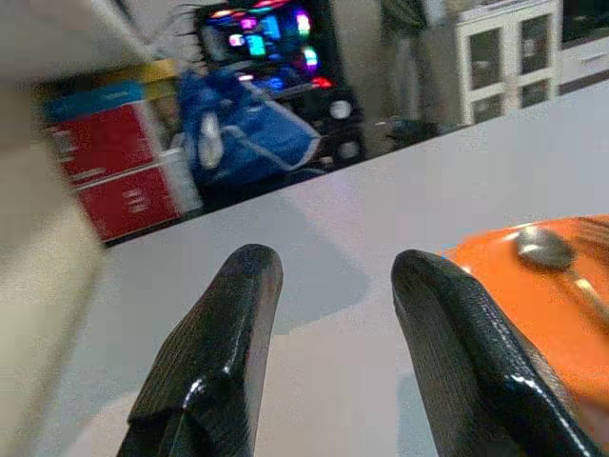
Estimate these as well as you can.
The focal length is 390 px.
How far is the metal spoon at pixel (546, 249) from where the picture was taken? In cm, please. 32.5 cm
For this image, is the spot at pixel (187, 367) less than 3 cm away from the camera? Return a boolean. False
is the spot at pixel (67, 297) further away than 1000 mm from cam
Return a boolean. False
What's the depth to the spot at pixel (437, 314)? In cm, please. 7.4 cm
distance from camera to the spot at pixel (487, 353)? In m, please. 0.060 m
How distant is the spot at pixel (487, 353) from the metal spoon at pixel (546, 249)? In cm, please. 31.6 cm
